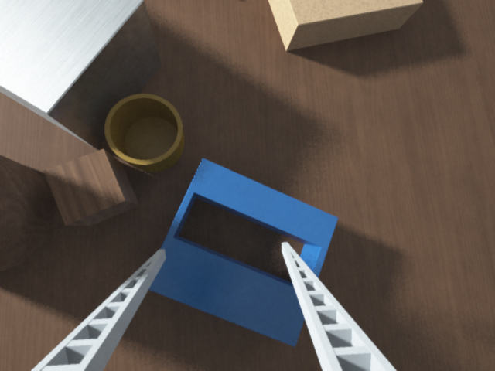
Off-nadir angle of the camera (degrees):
12
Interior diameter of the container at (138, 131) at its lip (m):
0.054
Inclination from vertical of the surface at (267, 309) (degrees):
90
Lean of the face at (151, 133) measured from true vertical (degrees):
90
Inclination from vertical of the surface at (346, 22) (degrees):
0
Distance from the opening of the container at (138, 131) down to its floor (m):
0.036
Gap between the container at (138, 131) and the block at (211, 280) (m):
0.023
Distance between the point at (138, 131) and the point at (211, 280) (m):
0.155
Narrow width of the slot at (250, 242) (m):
0.040
